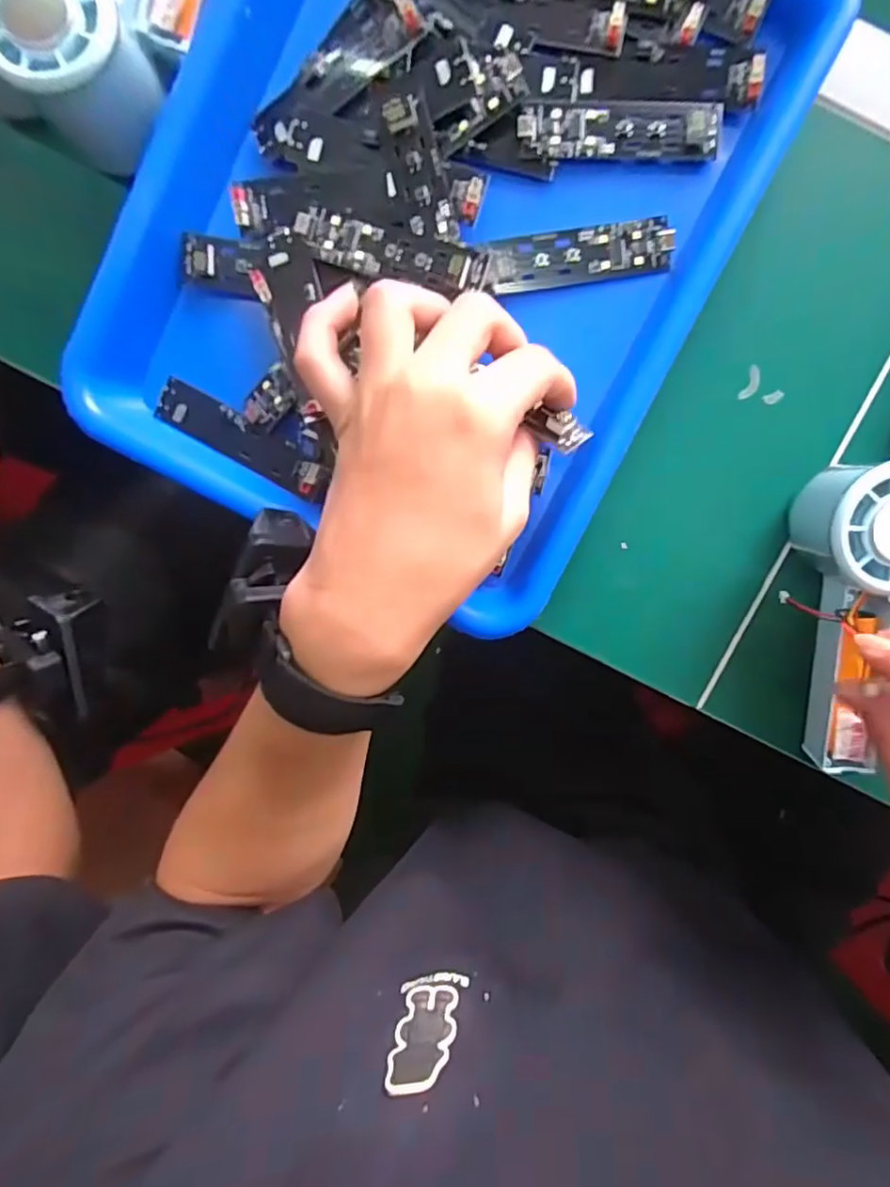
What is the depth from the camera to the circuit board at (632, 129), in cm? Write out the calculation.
Edge pixels: (515, 133), (721, 133)
Real size parallel to the image plane ≈ 9.5 cm
Size in the image = 721 − 515 = 206 px
Focal length ≈ 590 px
Depth = focal length × real size ÷ size in the image = 590 × 9.5 ÷ 206 = 27.2 cm
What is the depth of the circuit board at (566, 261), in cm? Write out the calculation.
Edge pixels: (484, 271), (675, 243)
Real size parallel to the image plane ≈ 9.1 cm
Size in the image = √((675 − 484)² + (271 − 243)²) = 193 px
Depth = focal length × real size ÷ size in the image = 590 × 9.1 ÷ 193 = 27.8 cm
